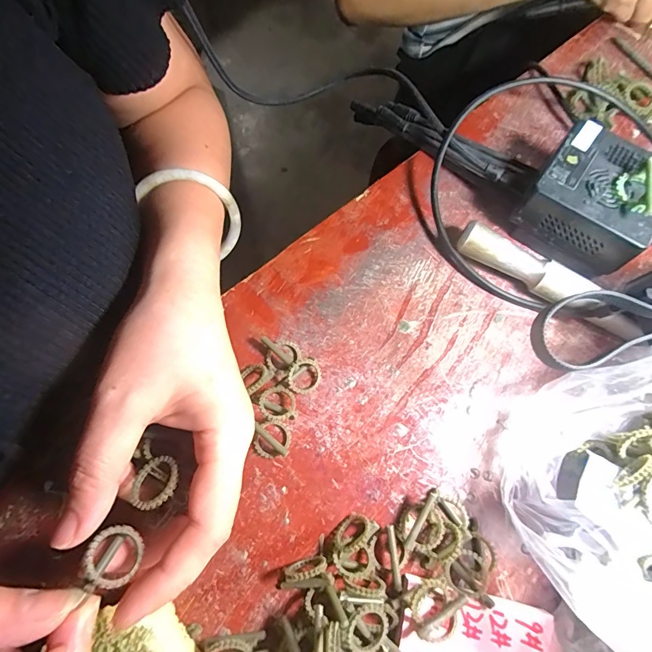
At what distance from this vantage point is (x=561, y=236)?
0.877ft

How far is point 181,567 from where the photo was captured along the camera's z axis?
6.11 inches

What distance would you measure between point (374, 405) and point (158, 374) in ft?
0.444

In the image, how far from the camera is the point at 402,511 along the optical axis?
0.754ft

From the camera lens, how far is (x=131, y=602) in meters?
0.151

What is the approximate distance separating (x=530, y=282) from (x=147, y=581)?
27.1 centimetres

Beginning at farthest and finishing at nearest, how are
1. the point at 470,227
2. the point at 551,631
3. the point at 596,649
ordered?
the point at 470,227
the point at 551,631
the point at 596,649

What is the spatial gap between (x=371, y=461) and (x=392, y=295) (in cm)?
11.1

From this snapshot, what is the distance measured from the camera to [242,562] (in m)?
0.219

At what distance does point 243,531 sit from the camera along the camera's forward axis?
22.4 cm

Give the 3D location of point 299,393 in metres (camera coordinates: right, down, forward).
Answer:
(-0.017, 0.043, 0.249)

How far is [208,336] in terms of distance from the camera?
0.589 feet

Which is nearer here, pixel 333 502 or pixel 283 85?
pixel 333 502

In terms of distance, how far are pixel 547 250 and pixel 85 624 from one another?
0.328 m

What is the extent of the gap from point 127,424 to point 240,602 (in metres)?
0.126

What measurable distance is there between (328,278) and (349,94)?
1267 millimetres

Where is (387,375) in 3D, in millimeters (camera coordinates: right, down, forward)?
(40, 32, 257)

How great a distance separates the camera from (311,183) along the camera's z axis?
4.151 ft

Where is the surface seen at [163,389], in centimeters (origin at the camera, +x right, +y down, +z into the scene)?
(-6.8, 2.7, 16.5)

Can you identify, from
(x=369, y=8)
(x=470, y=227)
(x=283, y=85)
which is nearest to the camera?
(x=470, y=227)

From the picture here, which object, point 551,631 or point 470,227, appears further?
point 470,227

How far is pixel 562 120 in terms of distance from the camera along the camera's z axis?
0.334 metres

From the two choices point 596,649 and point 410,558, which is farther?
point 410,558
